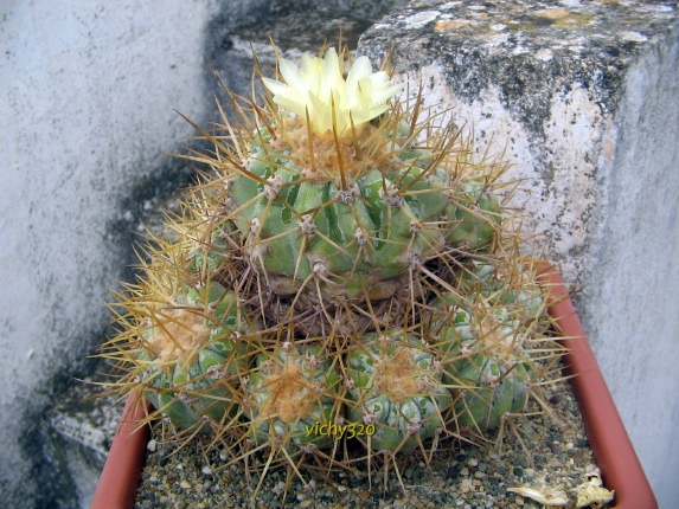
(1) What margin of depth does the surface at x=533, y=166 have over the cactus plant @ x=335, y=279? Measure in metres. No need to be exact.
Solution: 0.11 m
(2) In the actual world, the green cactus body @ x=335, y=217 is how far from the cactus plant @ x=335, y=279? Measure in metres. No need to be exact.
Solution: 0.02 m
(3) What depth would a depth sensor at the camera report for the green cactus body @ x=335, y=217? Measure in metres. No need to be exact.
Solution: 0.34 m
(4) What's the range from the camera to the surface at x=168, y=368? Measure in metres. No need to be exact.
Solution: 0.38 m
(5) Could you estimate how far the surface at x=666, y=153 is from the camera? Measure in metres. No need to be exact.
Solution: 0.48 m
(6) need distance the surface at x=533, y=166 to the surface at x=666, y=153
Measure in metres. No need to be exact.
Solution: 0.06 m
